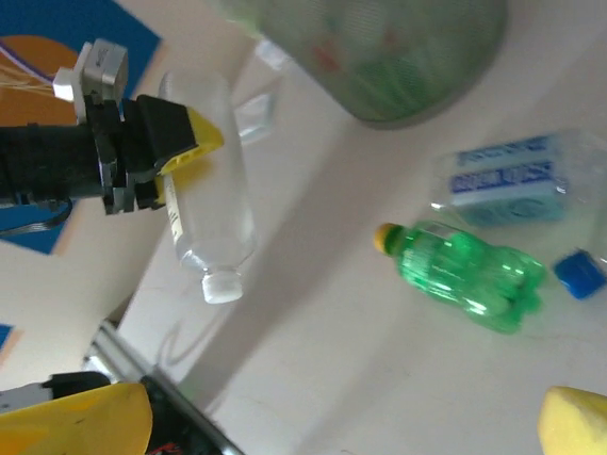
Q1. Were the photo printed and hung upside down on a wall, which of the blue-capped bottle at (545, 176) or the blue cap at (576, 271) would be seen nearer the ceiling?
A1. The blue cap

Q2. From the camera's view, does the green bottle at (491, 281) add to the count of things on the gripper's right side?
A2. Yes

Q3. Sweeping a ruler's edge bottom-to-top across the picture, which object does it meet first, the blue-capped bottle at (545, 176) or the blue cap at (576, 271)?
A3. The blue cap

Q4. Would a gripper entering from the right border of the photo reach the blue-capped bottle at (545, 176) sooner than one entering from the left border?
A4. Yes

